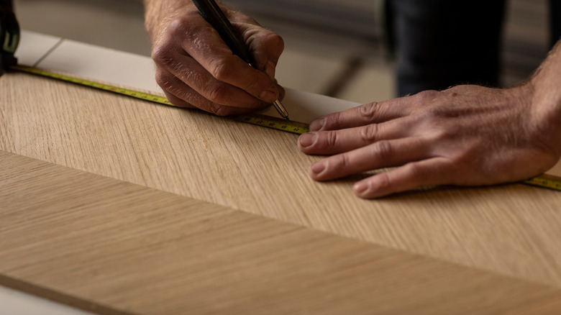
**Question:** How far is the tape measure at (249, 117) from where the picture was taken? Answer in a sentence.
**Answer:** The tape measure at (249, 117) sits 22.2 inches from the camera.

